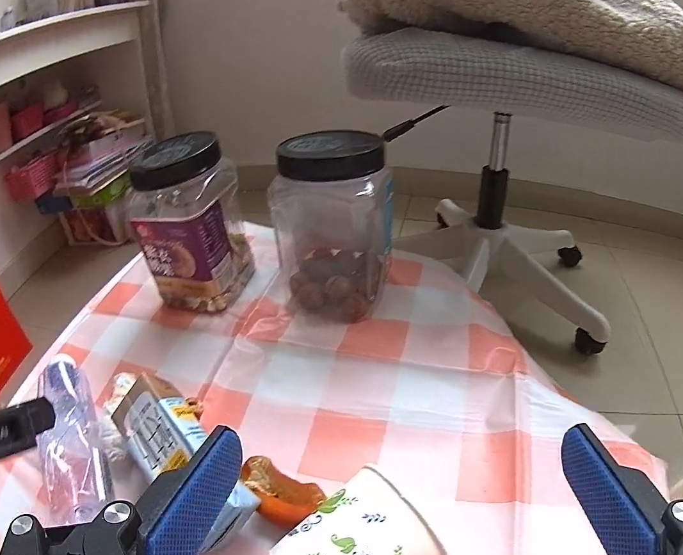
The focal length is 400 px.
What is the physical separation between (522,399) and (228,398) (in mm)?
235

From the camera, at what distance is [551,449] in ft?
0.768

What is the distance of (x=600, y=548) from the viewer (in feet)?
0.550

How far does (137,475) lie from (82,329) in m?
0.235

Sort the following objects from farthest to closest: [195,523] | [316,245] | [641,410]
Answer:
[641,410] > [316,245] > [195,523]

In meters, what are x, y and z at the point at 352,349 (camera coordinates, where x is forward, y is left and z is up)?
(0.340, -0.009, -0.063)

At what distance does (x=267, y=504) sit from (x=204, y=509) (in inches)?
6.41

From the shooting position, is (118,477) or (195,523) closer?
(195,523)

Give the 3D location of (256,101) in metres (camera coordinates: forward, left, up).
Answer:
(1.159, 0.286, 0.563)

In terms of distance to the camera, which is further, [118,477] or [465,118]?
[465,118]

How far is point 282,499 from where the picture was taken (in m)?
0.226

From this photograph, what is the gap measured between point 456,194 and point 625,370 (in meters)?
0.756

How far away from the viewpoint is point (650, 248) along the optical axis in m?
0.924

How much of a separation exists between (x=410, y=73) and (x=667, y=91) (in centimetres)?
30.0

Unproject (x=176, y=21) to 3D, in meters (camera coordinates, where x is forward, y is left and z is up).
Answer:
(1.030, 0.583, 0.858)

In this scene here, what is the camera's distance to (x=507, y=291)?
79.4 centimetres

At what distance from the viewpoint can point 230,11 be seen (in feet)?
3.262

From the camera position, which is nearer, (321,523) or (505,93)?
(321,523)

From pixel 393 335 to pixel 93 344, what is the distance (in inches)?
13.06

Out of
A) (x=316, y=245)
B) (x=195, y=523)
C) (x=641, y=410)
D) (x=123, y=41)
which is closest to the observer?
(x=195, y=523)

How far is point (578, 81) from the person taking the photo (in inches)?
11.91

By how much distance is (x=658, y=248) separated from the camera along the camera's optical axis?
926 millimetres

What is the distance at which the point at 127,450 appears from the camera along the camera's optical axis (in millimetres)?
252
